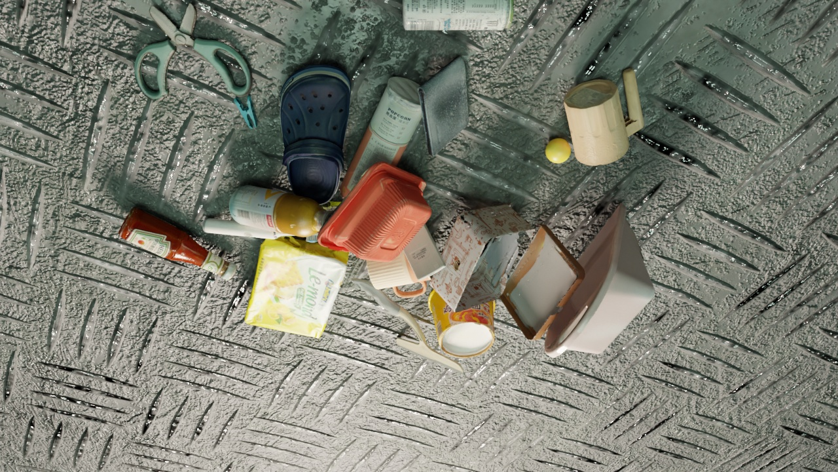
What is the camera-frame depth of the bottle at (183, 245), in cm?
107.7
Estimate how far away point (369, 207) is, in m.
0.917
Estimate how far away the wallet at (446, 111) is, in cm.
89.5
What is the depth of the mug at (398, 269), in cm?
111.1
